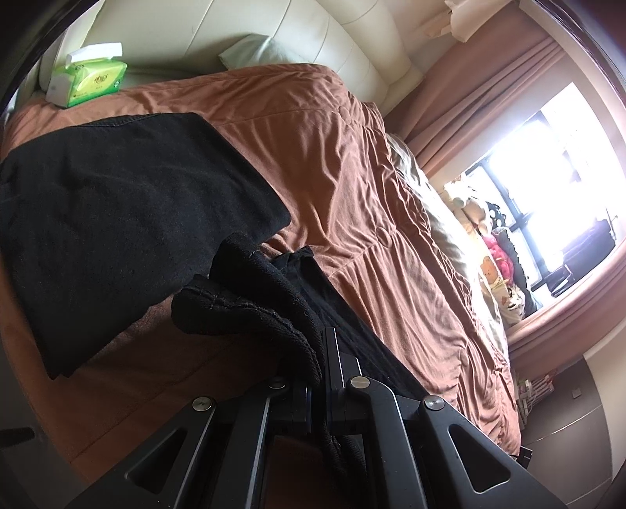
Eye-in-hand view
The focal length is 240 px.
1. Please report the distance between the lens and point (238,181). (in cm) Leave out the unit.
25.1
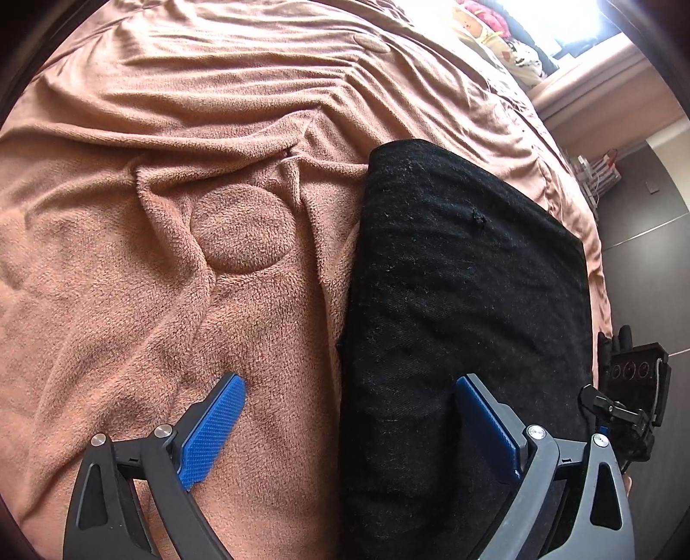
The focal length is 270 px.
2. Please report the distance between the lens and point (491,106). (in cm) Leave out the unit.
30.8
